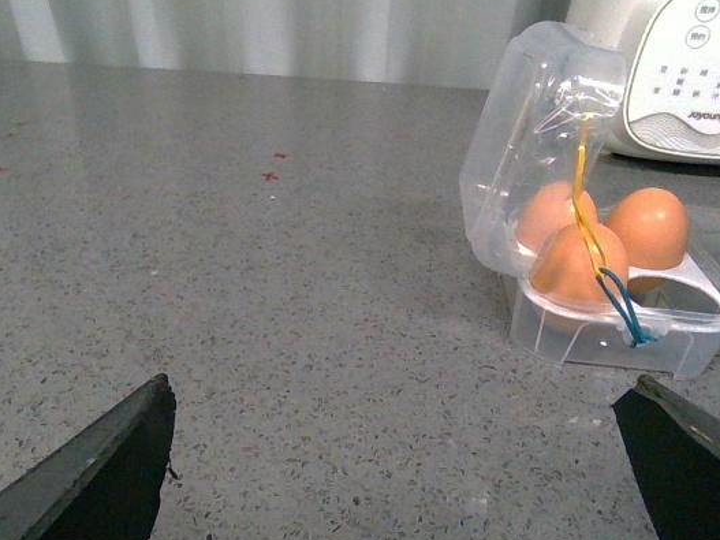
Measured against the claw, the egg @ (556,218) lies right.
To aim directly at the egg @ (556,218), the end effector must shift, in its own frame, down.
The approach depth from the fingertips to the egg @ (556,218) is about 17.1 centimetres.
